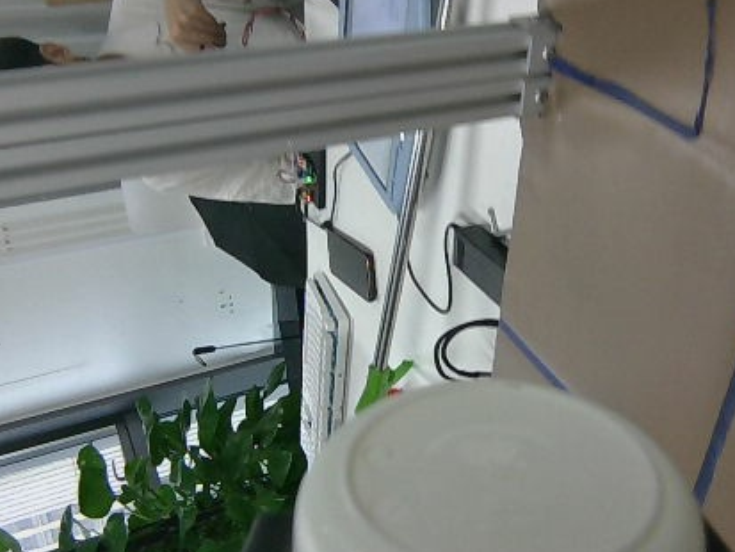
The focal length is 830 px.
Query: distance from camera to the surface at [292, 143]?
Result: The camera is 50.3 centimeters from the surface at [292, 143].
Query: Guess how far the surface at [271, 141] is from the lens.
Result: Looks like 49.7 centimeters.
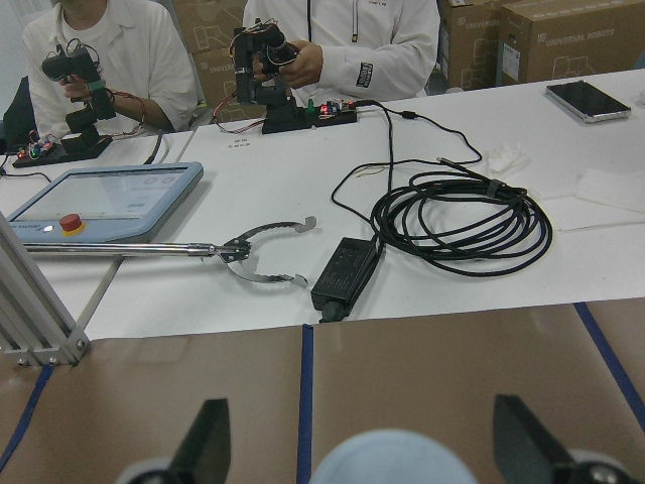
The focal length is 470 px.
Query: distance from camera to the surface at [94, 20]?
Result: The camera is 117.5 centimeters from the surface at [94, 20].
Query: Guess how far the surface at [178, 207] is from the lens.
Result: Looks like 77.5 centimeters.
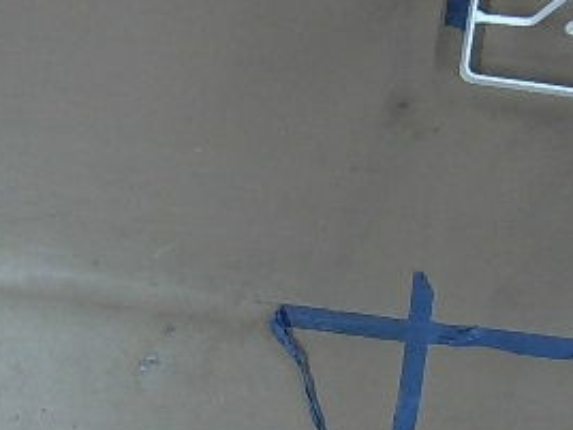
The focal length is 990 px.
Query: distance from camera to the surface at [234, 420]?
Result: The camera is 44.0 centimeters from the surface at [234, 420].
Query: Guess how far the surface at [450, 185] is from the lens.
Result: Looks like 44.0 centimeters.
